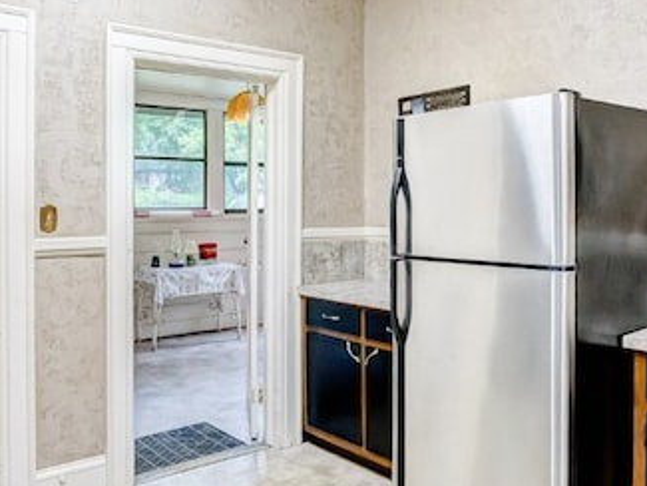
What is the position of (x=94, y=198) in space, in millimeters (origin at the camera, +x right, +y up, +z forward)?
(-1044, 205, 2995)

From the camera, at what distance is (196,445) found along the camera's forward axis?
3.82 m

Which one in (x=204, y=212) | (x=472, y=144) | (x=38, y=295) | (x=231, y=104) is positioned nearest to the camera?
(x=472, y=144)

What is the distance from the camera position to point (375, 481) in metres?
3.39

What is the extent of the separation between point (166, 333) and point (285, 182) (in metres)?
3.70

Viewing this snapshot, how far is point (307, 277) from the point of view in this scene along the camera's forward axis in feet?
12.8

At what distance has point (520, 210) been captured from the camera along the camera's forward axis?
7.55 ft

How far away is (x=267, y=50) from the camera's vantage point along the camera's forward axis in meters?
3.59

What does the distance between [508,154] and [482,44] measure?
140 cm

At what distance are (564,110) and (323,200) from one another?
6.35ft

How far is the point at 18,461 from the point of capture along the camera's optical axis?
283 centimetres

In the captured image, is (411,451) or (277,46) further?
(277,46)

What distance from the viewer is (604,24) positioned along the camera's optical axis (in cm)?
303

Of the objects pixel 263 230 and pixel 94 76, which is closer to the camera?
pixel 94 76

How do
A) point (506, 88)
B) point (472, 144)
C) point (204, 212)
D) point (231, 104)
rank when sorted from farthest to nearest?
point (204, 212), point (231, 104), point (506, 88), point (472, 144)

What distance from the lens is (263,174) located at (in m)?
3.83

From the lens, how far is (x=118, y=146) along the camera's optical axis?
305 centimetres

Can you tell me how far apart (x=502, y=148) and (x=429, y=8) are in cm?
171

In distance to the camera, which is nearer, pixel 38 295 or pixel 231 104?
pixel 38 295

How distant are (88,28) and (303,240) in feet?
5.31

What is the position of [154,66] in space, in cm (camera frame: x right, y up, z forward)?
(-83, 86, 322)

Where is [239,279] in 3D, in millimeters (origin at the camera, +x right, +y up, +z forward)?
(-867, -374, 6851)

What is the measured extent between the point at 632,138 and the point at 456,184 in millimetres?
663
